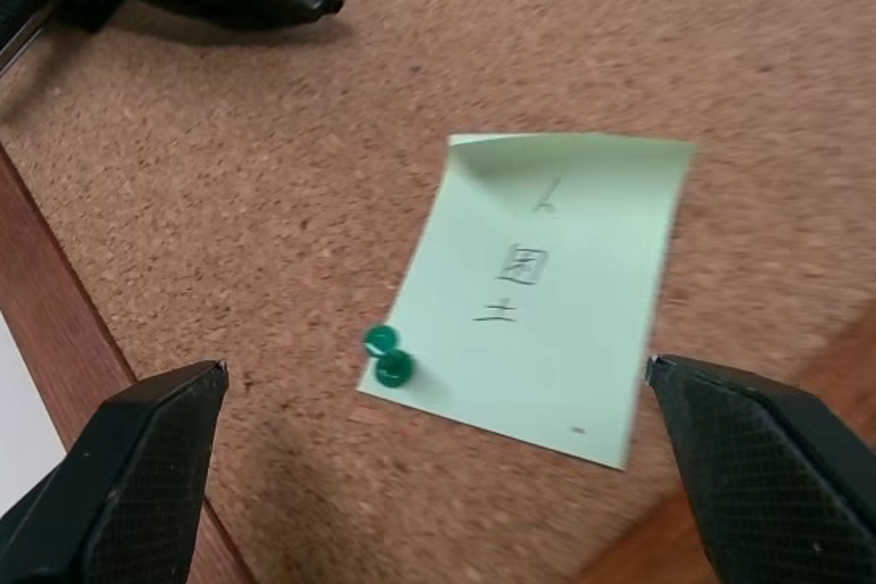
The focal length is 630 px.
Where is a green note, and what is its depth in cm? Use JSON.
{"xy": [522, 307], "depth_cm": 13.0}
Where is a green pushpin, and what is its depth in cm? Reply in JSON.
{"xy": [392, 368], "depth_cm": 12.2}
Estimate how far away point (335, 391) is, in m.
0.126
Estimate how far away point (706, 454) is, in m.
0.085
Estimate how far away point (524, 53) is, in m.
0.170
